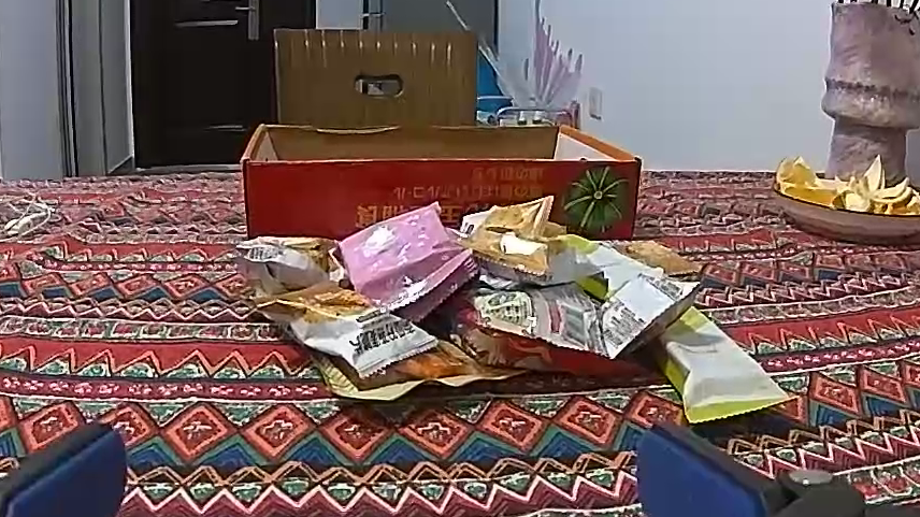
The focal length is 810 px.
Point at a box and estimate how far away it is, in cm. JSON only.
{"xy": [333, 184], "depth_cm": 63.2}
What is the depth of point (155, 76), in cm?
489.8
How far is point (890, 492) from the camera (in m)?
0.278
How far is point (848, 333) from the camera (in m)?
0.451
